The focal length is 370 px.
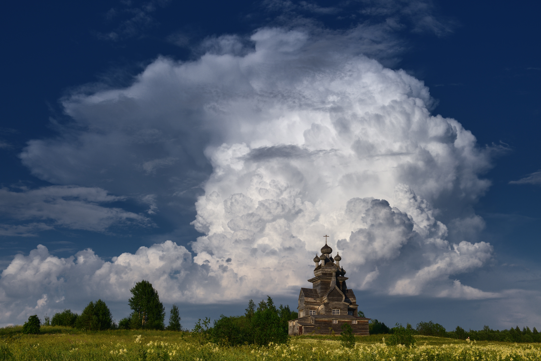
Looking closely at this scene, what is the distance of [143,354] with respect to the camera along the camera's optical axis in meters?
9.82

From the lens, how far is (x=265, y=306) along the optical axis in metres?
68.0

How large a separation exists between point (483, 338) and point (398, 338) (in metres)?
46.5

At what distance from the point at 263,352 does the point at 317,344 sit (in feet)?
44.0

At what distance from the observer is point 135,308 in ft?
199

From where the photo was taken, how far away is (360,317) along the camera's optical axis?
5868cm

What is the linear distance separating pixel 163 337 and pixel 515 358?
3292 centimetres

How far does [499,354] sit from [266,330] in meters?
10.6

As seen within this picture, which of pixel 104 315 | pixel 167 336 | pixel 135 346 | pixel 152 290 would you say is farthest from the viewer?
pixel 152 290

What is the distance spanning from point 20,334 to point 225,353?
35.4m

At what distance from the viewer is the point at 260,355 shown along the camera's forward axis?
34.6ft

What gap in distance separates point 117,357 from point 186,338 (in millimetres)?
13243

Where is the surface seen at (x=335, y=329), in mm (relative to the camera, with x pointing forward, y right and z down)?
(54495, 9656, 22337)

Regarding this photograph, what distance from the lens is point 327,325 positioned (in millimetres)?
54850

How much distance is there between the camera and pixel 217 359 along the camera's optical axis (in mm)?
10129

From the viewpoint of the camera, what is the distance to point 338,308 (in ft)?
186

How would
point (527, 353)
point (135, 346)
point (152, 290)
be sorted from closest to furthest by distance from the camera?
point (527, 353)
point (135, 346)
point (152, 290)

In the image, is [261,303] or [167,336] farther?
[261,303]

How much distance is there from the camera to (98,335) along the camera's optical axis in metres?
40.1

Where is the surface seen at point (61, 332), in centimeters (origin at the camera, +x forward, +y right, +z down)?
(4246, -2473, 1814)

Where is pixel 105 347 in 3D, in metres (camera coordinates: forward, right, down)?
(13.66, -6.25, 6.38)

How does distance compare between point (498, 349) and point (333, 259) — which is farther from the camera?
point (333, 259)

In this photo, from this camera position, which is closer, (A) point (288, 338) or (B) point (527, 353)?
(B) point (527, 353)
